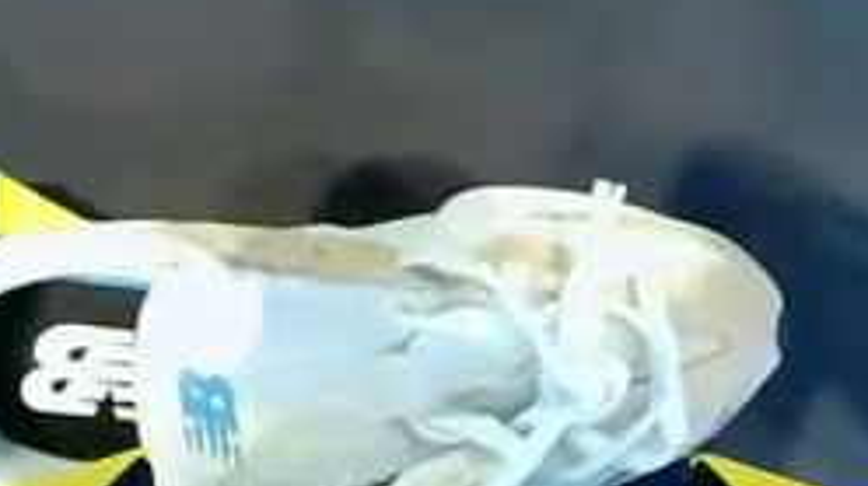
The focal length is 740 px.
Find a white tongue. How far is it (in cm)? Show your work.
Position in the image: (278, 386)
Edge pixels: (138, 386), (533, 386)
Size in pixels = 533 − 138 = 395 px
Actual size ≈ 9.5 cm
Distance = focal length × actual size ÷ size in pixels = 740 × 9.5 ÷ 395 = 17.8 cm
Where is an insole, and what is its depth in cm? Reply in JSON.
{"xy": [50, 344], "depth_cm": 20.3}
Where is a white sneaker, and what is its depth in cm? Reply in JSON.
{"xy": [509, 351], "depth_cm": 17.2}
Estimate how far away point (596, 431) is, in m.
0.179
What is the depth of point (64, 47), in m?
0.252
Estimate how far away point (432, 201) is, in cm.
26.8
